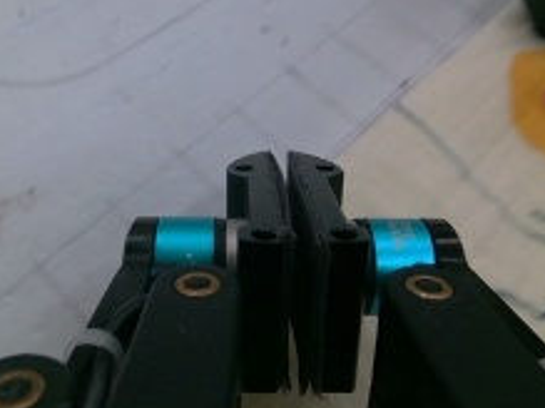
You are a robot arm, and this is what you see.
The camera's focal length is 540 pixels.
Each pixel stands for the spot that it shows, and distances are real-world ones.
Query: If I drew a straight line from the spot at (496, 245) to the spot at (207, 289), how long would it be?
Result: 8.4 centimeters
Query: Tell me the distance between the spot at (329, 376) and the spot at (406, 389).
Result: 1.6 centimeters
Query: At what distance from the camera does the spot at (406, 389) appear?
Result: 6.7 centimeters
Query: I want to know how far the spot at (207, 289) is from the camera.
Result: 7.0 centimeters
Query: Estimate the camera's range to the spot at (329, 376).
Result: 8.1 centimeters
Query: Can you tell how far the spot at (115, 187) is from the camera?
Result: 11.8 centimeters
